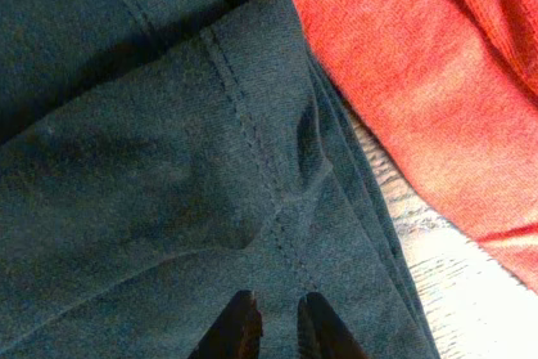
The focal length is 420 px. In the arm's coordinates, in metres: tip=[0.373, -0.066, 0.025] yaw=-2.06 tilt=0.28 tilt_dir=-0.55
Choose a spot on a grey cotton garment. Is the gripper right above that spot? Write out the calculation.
Grey cotton garment: at (120, 169)
Spot straight below the gripper: (275, 261)
Offset right in the picture ≈ -0.040 m
Offset up in the picture ≈ 0.030 m
Picture right, in the arm's axes = (cos(yaw), sin(yaw)) = (cos(-2.06), sin(-2.06)) = (-0.470, -0.883)
Picture up, in the arm's axes = (-sin(yaw), cos(yaw)) = (0.883, -0.470)
Move = offset right * picture right + offset up * picture up = -0.040 * (-0.470, -0.883) + 0.030 * (0.883, -0.470) = (0.045, 0.021) m
New position = tip + move = (0.373, -0.066) + (0.045, 0.021) = (0.418, -0.045) m
Length of the move = sqrt(0.045^2 + 0.021^2) = 0.050 m
Lined up (within 0.02 m)? 0.050 >= 0.02, so no
